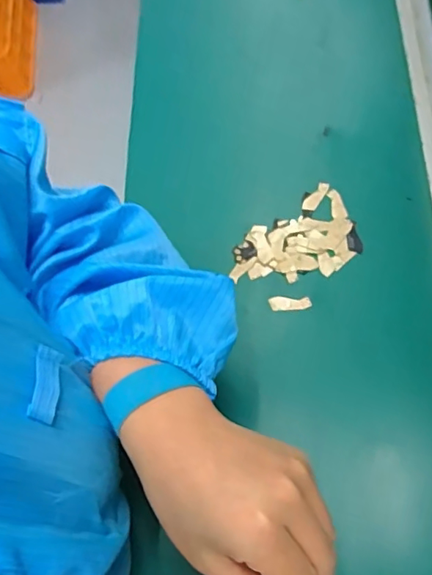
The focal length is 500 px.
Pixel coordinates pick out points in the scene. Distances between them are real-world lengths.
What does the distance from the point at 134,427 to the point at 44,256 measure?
125 millimetres

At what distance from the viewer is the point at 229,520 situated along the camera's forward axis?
0.221m

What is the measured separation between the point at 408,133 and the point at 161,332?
0.373 metres

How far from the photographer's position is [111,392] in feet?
0.976

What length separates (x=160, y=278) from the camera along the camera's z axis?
0.328 metres

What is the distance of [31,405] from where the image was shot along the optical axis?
0.837 feet

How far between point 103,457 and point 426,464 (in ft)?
0.798

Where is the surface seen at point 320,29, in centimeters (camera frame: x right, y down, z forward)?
(12.9, -28.1, 65.4)

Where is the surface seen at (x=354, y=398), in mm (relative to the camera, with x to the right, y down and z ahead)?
(117, 94, 402)

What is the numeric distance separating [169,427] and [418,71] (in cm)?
51.0

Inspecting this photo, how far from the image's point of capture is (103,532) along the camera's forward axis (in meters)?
0.268

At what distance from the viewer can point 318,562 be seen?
0.227 metres

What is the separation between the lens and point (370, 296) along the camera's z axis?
1.470 ft

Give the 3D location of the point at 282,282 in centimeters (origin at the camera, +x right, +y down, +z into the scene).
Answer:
(6.4, 0.0, 47.0)

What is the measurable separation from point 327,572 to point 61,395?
0.544ft

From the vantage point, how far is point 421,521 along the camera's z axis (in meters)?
0.332

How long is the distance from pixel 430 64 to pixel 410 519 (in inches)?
19.63

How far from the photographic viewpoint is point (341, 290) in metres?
0.455
